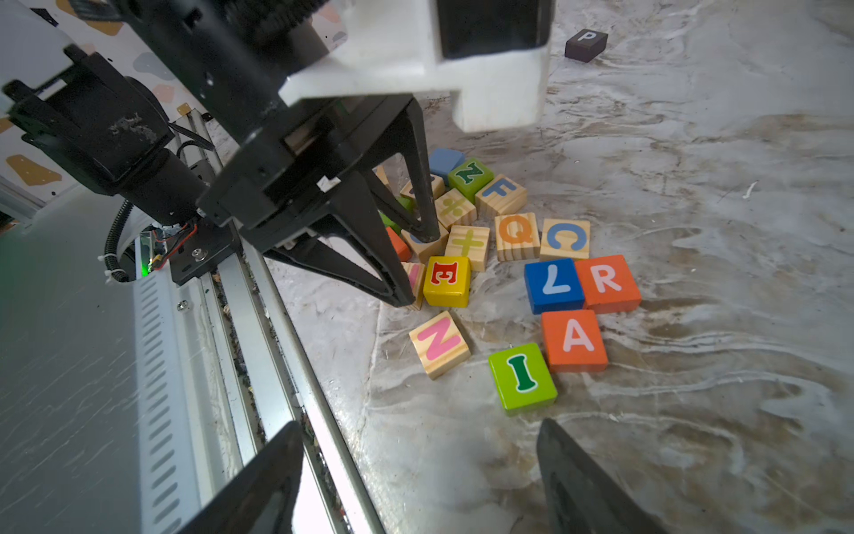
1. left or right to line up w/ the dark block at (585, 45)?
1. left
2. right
2
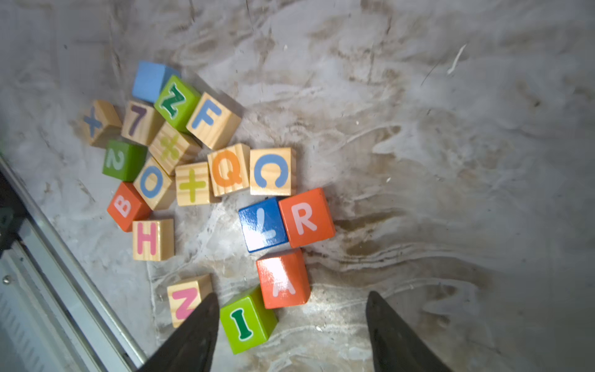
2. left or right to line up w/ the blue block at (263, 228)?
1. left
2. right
1
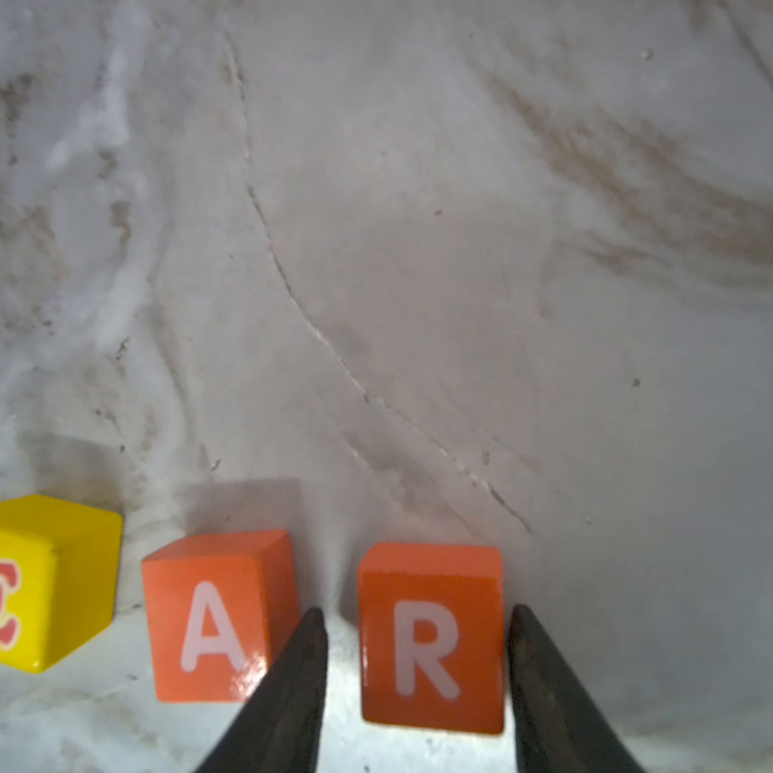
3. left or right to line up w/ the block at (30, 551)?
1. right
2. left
2
